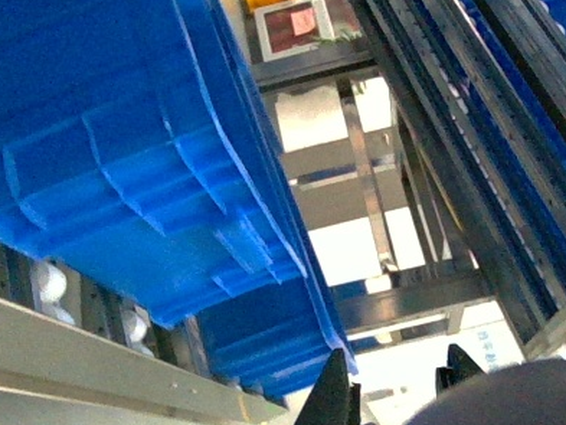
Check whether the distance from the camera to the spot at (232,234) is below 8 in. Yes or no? no
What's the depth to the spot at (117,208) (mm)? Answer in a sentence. From the lens, the spot at (117,208) is about 406 mm away.
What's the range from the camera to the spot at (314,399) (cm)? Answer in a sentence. The camera is separated from the spot at (314,399) by 9.1 cm.
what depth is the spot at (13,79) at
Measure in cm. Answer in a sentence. The range from the camera to the spot at (13,79) is 41.1 cm.
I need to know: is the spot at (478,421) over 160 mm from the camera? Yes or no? no
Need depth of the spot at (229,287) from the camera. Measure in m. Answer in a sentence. From where the picture was taken, the spot at (229,287) is about 0.580 m away.
